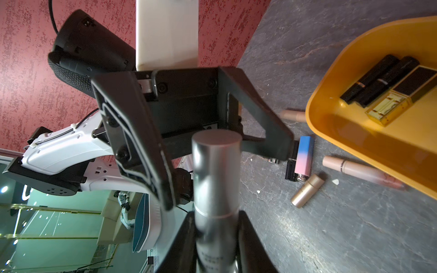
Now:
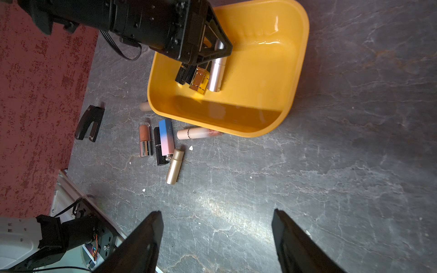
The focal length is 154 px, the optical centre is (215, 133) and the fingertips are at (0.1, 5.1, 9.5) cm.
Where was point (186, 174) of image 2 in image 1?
[318, 206]
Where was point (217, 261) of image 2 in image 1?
out of view
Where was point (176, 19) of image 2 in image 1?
out of view
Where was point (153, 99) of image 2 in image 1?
[310, 113]
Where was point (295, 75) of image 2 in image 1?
out of view
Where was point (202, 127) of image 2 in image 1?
[373, 168]
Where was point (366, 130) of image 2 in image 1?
out of view
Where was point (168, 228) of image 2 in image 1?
[276, 246]
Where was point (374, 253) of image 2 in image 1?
out of view
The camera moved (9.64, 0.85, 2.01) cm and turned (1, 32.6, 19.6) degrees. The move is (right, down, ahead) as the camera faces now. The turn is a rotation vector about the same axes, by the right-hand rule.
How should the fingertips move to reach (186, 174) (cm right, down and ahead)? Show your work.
In image 1: (318, 206)
Lens distortion: small
Corrected for the turn = (318, 206) rotated by (-1, -32.6, -19.6) degrees = (234, 176)
Disparity in x = 234 - 186 = 48 px
Pixels from centre = 234 - 215 = 19 px
Depth = (focal length · move right - pixels from centre · move ahead) / disparity = (154 · 9.64 - 19 · 2.01) / 48 = (1484.56 - 38.19) / 48 = 1446.37 / 48 = 30.1 cm
Right of the camera ≈ -5.7 cm
Down from the camera ≈ 7.4 cm
Offset = (right, down, depth) - fingertips = (-5.7, 7.4, 30.1) - (0.1, 5.1, 9.5) = (-5.8, 2.3, 20.6) cm
Between the fingers? no
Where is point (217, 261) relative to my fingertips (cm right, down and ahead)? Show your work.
In image 1: out of view, so can't triangulate
Depth by eye ≈ 25.6 cm
Right of the camera ≈ 0.3 cm
Down from the camera ≈ 20.0 cm
Offset = (right, down, depth) - fingertips = (0.3, 20.0, 25.6) - (0.1, 5.1, 9.5) = (0.2, 14.9, 16.1) cm
Between the fingers? no
